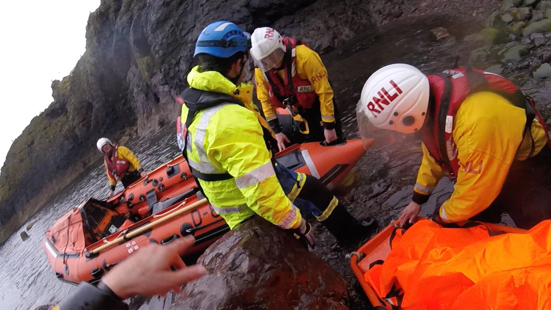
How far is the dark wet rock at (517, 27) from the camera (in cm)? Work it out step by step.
Edges: (512, 32), (523, 21)
Real span ≈ 32.6 cm
Span in pixels = √((523 - 512)² + (32 - 21)²) = 16 px
Focal length ≈ 340 px
Depth = focal length × real span / span in pixels = 340 × 32.6 / 16 = 692.8 cm
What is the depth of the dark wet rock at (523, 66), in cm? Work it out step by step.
Edges: (514, 67), (532, 63)
Real span ≈ 31.6 cm
Span in pixels = √((532 - 514)² + (67 - 63)²) = 18 px
Depth = focal length × real span / span in pixels = 340 × 31.6 / 18 = 596.9 cm
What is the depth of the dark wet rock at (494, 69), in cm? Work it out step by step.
Edges: (486, 68), (502, 72)
Real span ≈ 29.6 cm
Span in pixels = √((502 - 486)² + (72 - 68)²) = 16 px
Depth = focal length × real span / span in pixels = 340 × 29.6 / 16 = 629.0 cm
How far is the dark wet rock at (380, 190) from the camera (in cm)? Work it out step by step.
Edges: (366, 197), (391, 184)
Real span ≈ 38.0 cm
Span in pixels = √((391 - 366)² + (197 - 184)²) = 28 px
Depth = focal length × real span / span in pixels = 340 × 38.0 / 28 = 461.4 cm
